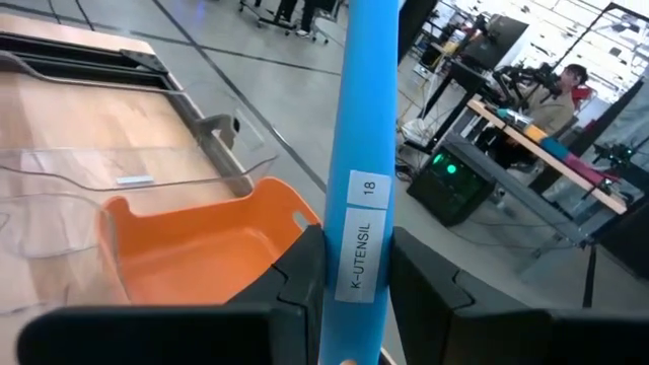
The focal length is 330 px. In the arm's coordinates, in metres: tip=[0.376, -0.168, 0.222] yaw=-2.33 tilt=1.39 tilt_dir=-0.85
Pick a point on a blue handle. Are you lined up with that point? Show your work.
Blue handle: at (359, 216)
Going straight down, the gripper lands at: (357, 239)
Gap right in the image ≈ -0.007 m
Gap up in the image ≈ -0.007 m (measured in the arm's xy plane; from this camera angle, the point appears above the landing spot)
Image right, in the arm's axes = (cos(yaw), sin(yaw)) = (cos(-2.33), sin(-2.33)) = (-0.688, -0.725)
Image up, in the arm's axes = (-sin(yaw), cos(yaw)) = (0.725, -0.688)
Move = gap right · image right + gap up · image up = -0.007 · (-0.688, -0.725) + (-0.007) · (0.725, -0.688) = (0.000, 0.010) m
Goal = tip + move = (0.376, -0.168) + (0.000, 0.010) = (0.376, -0.158) m
Length of the move = √(0.000² + 0.010²) = 0.010 m
Lined up (within 0.02 m)? 0.010 < 0.02, so yes
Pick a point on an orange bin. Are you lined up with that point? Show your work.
Orange bin: at (190, 253)
Going straight down, the gripper lands at: (357, 239)
Gap right in the image ≈ -0.061 m
Gap up in the image ≈ 0.173 m (measured in the arm's xy plane; from this camera angle, the point appears below the landing spot)
Image right, in the arm's axes = (cos(yaw), sin(yaw)) = (cos(-2.33), sin(-2.33)) = (-0.688, -0.725)
Image up, in the arm's axes = (-sin(yaw), cos(yaw)) = (0.725, -0.688)
Move = gap right · image right + gap up · image up = -0.061 · (-0.688, -0.725) + 0.173 · (0.725, -0.688) = (0.167, -0.075) m
Goal = tip + move = (0.376, -0.168) + (0.167, -0.075) = (0.543, -0.243) m
Length of the move = √(0.167² + (-0.075)²) = 0.183 m
Lined up (within 0.02 m)? 0.183 ≥ 0.02, so no
